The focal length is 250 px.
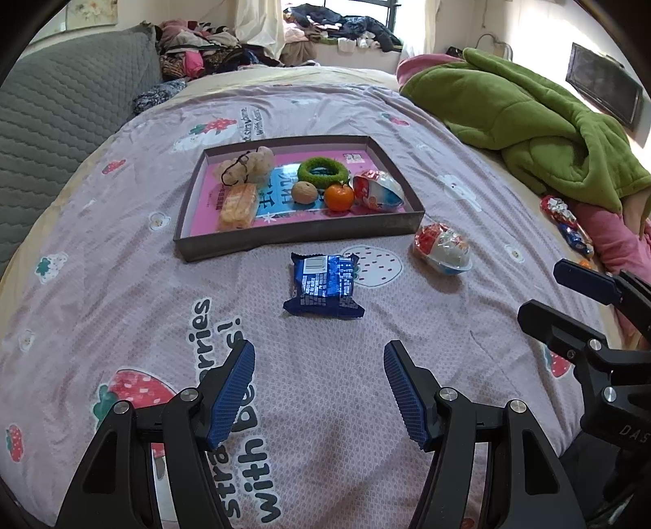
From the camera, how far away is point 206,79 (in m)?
1.00

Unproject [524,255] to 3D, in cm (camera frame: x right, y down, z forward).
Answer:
(30.0, -3.5, 28.2)

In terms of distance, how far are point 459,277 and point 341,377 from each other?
0.18 m

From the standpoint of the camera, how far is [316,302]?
21.2 cm

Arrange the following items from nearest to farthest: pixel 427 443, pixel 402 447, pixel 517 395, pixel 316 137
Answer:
pixel 427 443 < pixel 402 447 < pixel 517 395 < pixel 316 137

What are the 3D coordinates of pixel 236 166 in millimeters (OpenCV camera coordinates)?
(-105, -138, 274)

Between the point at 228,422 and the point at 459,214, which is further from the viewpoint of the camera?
the point at 459,214

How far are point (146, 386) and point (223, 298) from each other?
0.387 ft

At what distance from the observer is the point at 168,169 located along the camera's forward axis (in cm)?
37.2

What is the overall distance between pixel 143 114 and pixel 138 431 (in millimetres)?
1078

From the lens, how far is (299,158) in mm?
392

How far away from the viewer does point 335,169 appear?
1.165 ft

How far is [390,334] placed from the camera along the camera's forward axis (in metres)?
0.21

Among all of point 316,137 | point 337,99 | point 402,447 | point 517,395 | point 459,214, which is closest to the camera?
point 402,447

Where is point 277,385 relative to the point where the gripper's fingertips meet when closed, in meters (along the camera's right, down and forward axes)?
(-0.035, 0.049, 0.052)

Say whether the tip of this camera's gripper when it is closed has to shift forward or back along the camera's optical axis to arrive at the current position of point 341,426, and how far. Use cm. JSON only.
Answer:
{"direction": "forward", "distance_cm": 3.5}

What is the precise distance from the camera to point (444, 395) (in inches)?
2.89

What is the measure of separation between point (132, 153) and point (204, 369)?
1.898ft

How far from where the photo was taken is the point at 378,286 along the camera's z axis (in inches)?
9.71

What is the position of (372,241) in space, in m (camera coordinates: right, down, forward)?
(0.059, -0.044, 0.288)

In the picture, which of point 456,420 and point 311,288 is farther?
point 311,288

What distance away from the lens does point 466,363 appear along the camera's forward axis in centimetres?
19.7

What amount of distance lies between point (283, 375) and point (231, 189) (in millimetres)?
241

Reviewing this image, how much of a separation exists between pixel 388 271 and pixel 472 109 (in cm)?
63.5

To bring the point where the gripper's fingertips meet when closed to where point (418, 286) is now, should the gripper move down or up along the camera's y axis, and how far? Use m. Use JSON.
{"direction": "up", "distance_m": 0.027}

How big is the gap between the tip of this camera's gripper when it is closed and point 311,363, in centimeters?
7.4

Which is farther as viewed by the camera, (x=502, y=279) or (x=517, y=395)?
(x=502, y=279)
